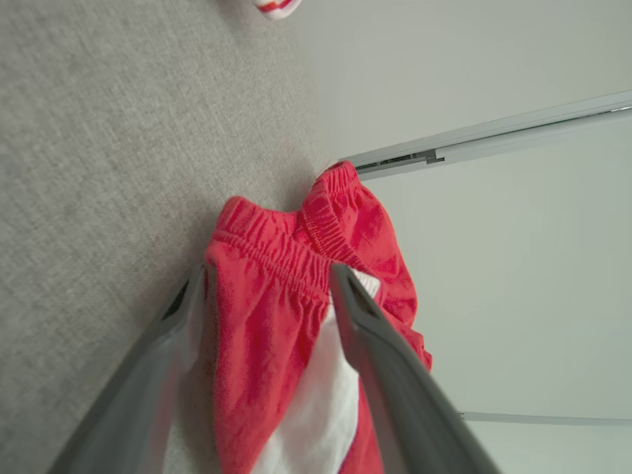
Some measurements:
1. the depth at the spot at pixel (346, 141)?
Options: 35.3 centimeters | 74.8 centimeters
74.8 centimeters
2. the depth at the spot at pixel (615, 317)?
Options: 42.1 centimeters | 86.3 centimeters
86.3 centimeters
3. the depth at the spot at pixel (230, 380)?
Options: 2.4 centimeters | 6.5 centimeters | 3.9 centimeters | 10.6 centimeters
10.6 centimeters
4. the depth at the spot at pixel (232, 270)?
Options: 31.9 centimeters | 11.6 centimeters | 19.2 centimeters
11.6 centimeters
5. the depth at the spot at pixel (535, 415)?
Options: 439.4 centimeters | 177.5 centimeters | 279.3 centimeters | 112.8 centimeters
112.8 centimeters
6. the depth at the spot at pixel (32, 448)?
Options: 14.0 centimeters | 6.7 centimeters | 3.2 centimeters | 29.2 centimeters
6.7 centimeters
